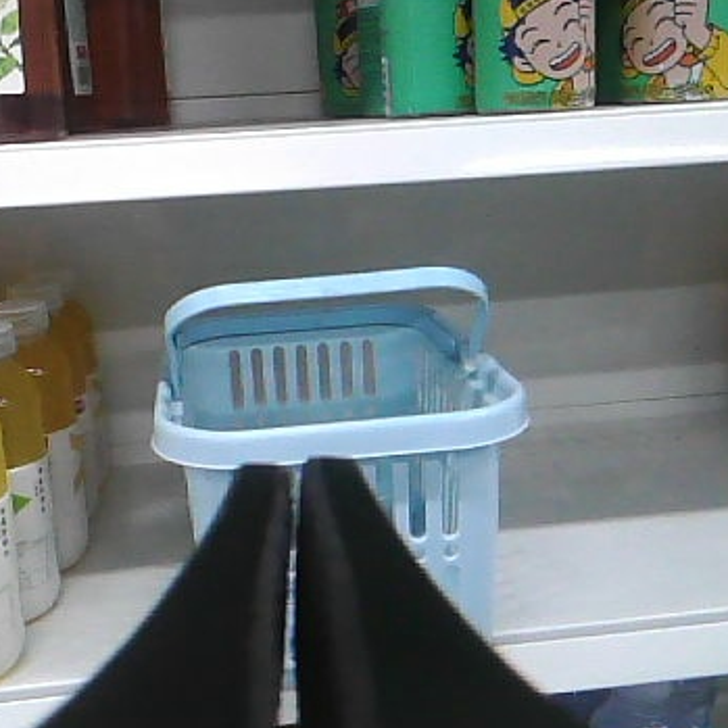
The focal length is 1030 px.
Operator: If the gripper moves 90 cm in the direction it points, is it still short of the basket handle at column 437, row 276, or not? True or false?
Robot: False.
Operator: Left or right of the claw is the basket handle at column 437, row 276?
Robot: Right.
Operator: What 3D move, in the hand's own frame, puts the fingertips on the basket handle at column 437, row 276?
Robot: Right 8.1 cm; down 12.4 cm; forward 39.5 cm.
